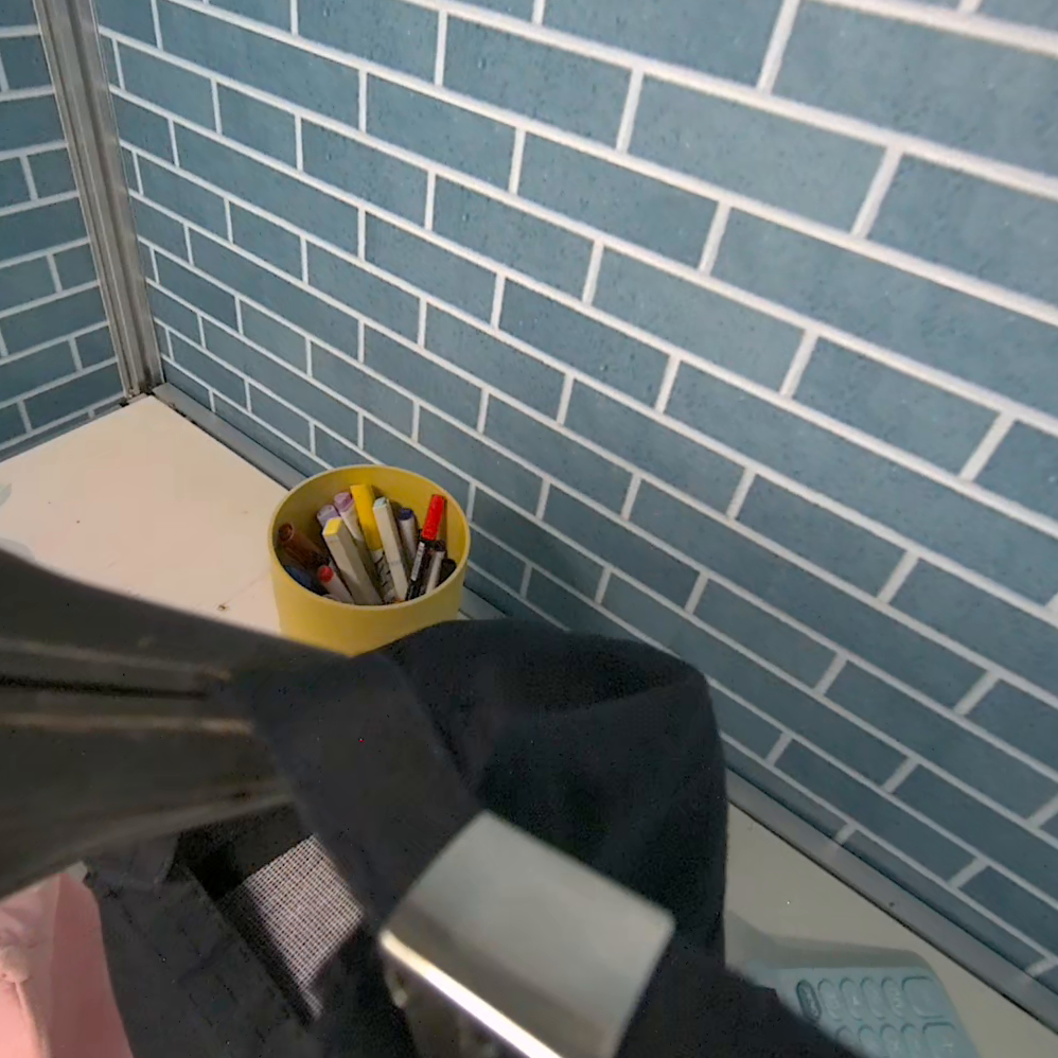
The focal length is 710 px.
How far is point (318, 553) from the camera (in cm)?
44.7
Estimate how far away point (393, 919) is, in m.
0.063
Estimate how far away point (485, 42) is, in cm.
39.8
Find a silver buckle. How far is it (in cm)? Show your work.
Position in the image: (528, 941)
Edges: (388, 920), (618, 1046)
Span in the image = √((618 - 388)² + (1046 - 920)²) = 262 px
Real span ≈ 2.1 cm
Depth = focal length × real span / span in the image = 710 × 2.1 / 262 = 5.7 cm
